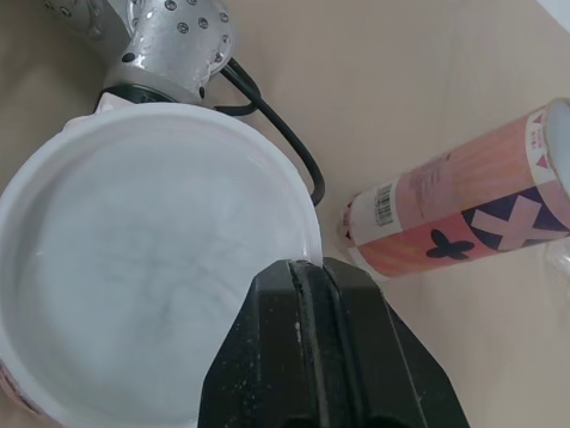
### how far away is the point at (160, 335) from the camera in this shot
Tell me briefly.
I'd estimate 10.3 cm.

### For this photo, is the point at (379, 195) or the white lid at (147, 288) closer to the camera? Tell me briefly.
The white lid at (147, 288), by the look of it.

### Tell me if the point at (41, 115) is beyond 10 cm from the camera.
Yes

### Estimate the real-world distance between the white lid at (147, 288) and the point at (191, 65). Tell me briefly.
They're about 15.0 cm apart.

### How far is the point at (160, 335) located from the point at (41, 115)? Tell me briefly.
Looks like 18.7 cm.

